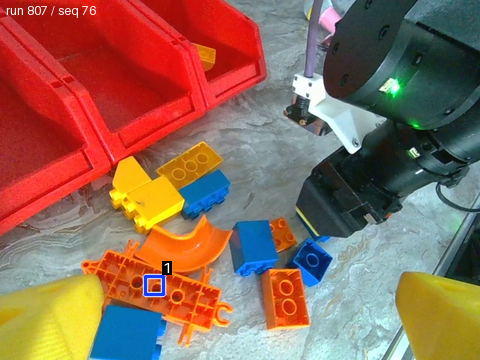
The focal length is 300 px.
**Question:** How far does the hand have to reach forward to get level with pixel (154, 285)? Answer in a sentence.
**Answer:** Along the gripper's pointing direction, pixel (154, 285) lies ahead of the fingertips by 9.8 centimeters.

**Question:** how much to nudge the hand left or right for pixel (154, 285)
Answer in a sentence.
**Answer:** To be in line with pixel (154, 285), the fingertips should slide 7.1 centimeters left.

